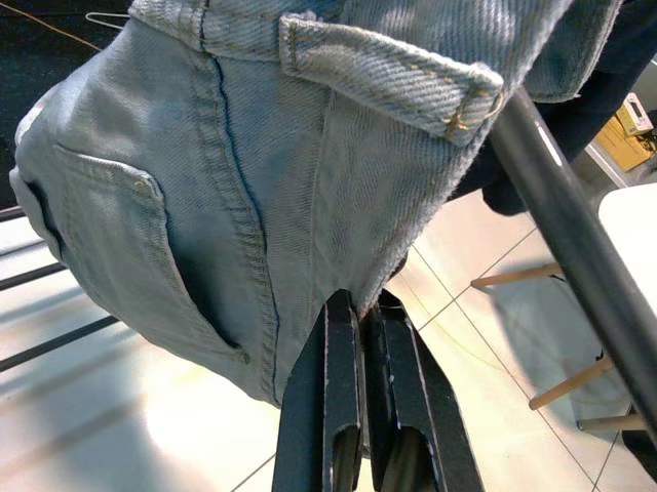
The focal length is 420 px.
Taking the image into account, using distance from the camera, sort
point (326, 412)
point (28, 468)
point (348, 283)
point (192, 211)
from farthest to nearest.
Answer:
point (28, 468) → point (192, 211) → point (348, 283) → point (326, 412)

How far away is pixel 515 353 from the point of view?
45.96 inches

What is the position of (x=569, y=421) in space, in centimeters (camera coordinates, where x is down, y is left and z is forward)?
(49.2, -64.9, 113.4)

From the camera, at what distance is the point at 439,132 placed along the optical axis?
69mm

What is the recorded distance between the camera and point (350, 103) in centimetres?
8.4

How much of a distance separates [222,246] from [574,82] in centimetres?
12.0

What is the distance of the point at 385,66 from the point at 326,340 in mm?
50

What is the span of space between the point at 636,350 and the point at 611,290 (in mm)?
15

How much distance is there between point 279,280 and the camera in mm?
141

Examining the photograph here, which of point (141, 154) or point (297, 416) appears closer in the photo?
point (297, 416)

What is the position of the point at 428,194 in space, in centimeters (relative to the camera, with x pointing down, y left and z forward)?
(-0.9, -1.7, 7.4)

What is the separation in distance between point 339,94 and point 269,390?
172 mm

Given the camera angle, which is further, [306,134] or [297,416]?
[306,134]

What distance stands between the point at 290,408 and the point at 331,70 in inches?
2.43

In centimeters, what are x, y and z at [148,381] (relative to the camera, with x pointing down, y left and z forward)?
(24.3, 31.9, 72.3)

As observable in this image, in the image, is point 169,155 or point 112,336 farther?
point 112,336

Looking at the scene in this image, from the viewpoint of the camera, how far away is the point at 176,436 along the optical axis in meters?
0.70

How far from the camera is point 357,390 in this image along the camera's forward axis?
0.07 meters

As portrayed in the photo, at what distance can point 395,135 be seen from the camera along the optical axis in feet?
0.25

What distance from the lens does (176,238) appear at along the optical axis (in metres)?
0.17

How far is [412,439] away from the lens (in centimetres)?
6.5

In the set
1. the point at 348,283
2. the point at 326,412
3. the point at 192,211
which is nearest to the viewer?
the point at 326,412
